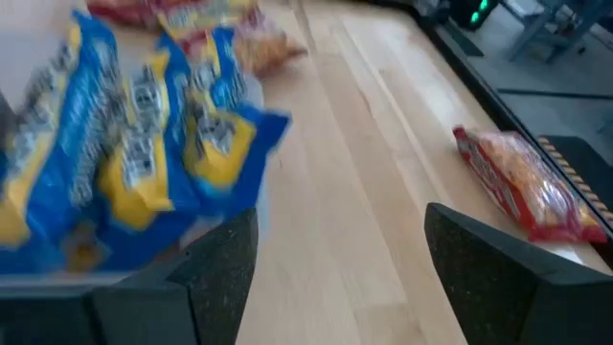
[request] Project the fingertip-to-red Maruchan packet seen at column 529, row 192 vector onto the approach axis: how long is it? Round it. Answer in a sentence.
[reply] To be level with the red Maruchan packet seen at column 529, row 192, the gripper must still advance 6 inches.
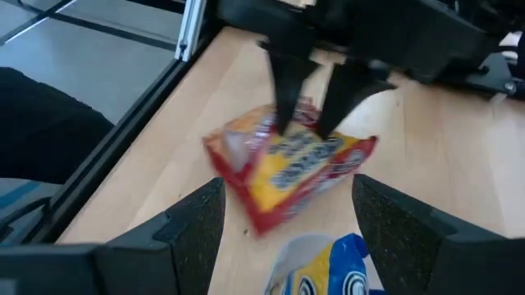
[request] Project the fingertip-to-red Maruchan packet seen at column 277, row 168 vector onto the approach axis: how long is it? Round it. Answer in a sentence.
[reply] To be level with the red Maruchan packet seen at column 277, row 168, the gripper must still advance 4 inches.
